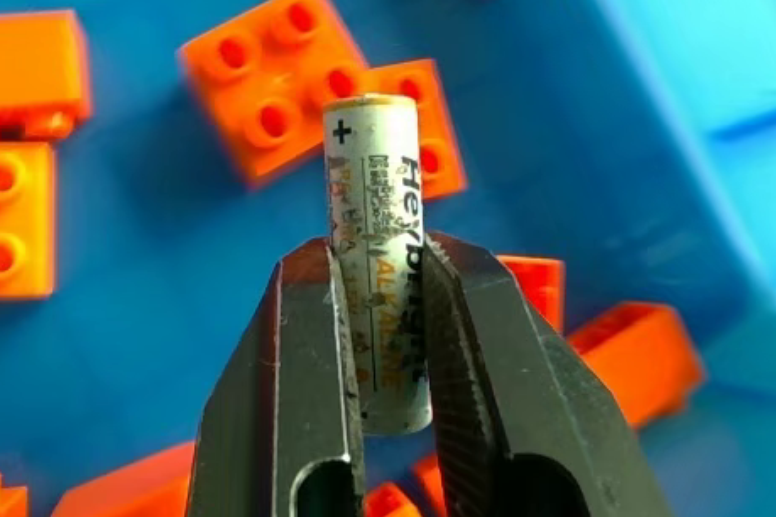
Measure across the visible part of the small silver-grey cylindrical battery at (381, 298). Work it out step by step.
Actual span ≈ 4.8 cm
Edges: (368, 95), (390, 432)
Span in the image = √((390 − 368)² + (432 − 95)²) = 338 px
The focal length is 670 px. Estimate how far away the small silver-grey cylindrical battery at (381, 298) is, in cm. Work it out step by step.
Depth = focal length × actual span ÷ span in the image = 670 × 4.8 ÷ 338 = 9.5 cm
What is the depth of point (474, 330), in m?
0.07
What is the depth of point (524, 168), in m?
0.15
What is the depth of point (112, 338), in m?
0.14
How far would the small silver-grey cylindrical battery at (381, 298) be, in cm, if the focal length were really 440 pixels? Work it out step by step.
Depth = focal length × actual span ÷ span in the image = 440 × 4.8 ÷ 338 = 6.2 cm
